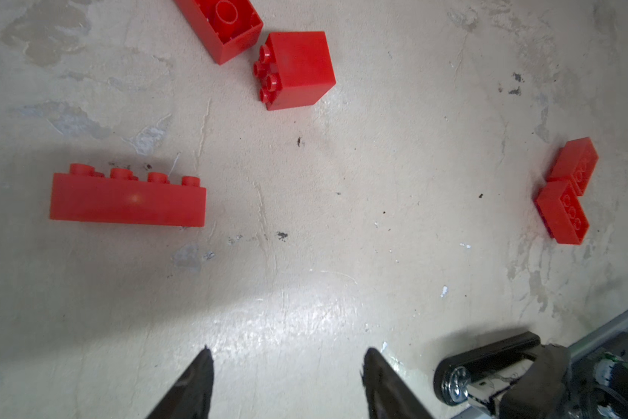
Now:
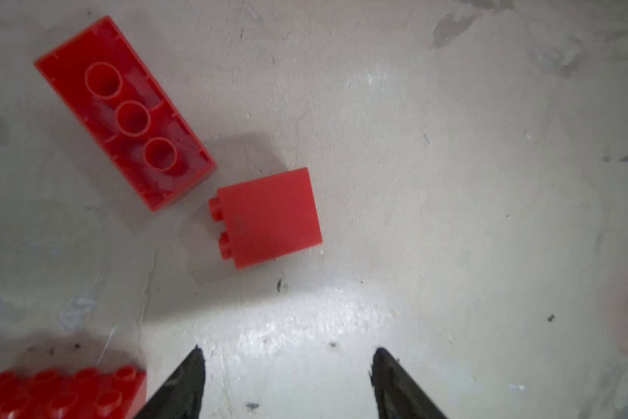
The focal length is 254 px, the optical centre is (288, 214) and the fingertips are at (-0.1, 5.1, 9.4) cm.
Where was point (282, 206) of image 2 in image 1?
[311, 53]
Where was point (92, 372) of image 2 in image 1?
[165, 177]
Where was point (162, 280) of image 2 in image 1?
[215, 124]
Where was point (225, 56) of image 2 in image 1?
out of view
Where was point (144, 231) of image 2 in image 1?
[202, 84]
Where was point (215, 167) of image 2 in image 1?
[261, 30]
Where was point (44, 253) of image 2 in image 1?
[126, 88]
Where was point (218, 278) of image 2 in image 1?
[255, 128]
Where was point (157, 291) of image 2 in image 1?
[211, 131]
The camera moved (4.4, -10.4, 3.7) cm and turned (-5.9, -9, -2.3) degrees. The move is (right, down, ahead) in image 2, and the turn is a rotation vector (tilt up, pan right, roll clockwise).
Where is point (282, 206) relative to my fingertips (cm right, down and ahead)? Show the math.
In image 1: (311, 53)
Lens distortion: small, but non-square pixels can throw off triangulation
Estimated depth ~ 10.5 cm
Right of the camera = (x - centre x) * depth / focal length = (282 - 288) * 10.5 / 254 = -0.2 cm
Down from the camera = (y - centre y) * depth / focal length = (206 - 214) * 10.5 / 254 = -0.3 cm
Offset = (right, down, depth) - fingertips = (-0.2, -0.3, 10.5) - (-0.1, 5.1, 9.4) = (-0.1, -5.4, 1.1) cm
Between the fingers? no
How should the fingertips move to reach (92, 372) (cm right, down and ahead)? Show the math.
In image 1: (165, 177)
Lens distortion: small
Without the rotation = (165, 177) rotated by (5.9, 9, 2.3) degrees = (211, 149)
Parallax in y = 149 - 372 = -223 px
Pixels from centre = 149 - 214 = -65 px
Depth = (focal length * move down - pixels from centre * move ahead) / parallax = (254 * (-10.4) - (-65) * 3.7) / (-223) = (-2641.6 - (-240.5)) / (-223) = -2401.1 / (-223) = 10.8 cm
Right of the camera ~ -8.3 cm
Down from the camera ~ 6.3 cm
Offset = (right, down, depth) - fingertips = (-8.3, 6.3, 10.8) - (-0.1, 5.1, 9.4) = (-8.2, 1.2, 1.4) cm
Between the fingers? no
